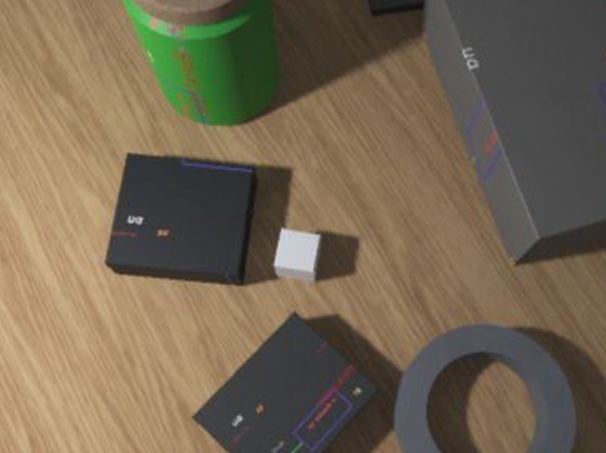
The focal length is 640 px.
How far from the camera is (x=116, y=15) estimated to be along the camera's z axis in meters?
0.506

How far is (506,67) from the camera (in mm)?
417

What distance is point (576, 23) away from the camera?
1.404 ft

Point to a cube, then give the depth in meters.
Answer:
[298, 255], 0.411 meters

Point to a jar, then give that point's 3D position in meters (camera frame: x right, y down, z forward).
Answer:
[201, 7], at (-0.053, -0.116, 0.359)

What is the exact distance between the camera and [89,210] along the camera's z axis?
45.3 cm

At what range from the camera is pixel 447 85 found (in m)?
0.467

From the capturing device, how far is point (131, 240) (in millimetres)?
417

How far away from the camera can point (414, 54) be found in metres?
0.490

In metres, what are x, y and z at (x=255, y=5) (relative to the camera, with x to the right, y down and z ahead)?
(-0.026, -0.125, 0.380)

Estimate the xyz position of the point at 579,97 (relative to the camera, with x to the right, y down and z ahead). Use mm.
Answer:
(181, -84, 408)

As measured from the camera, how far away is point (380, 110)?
475mm
